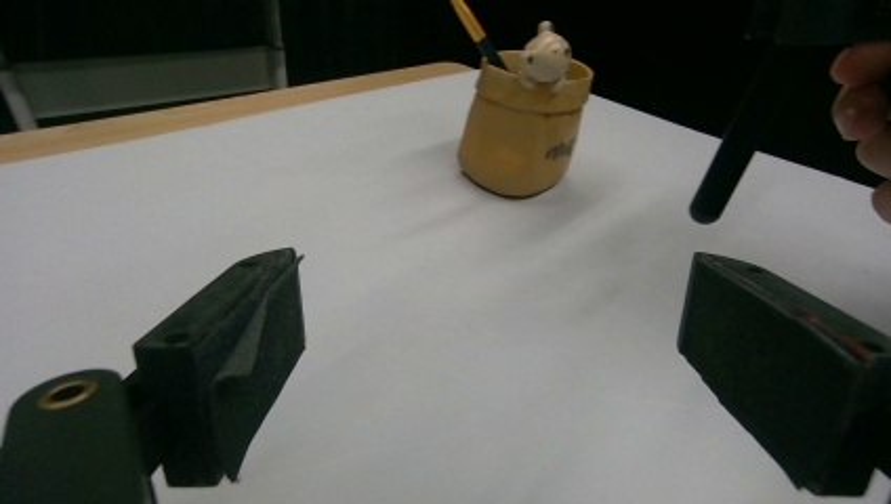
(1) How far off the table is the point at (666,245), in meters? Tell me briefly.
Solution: It's 0.000 m up.
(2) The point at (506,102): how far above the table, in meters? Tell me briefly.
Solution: It's 0.063 m up.
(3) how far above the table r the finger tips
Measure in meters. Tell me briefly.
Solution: The tips are 0.080 m up.
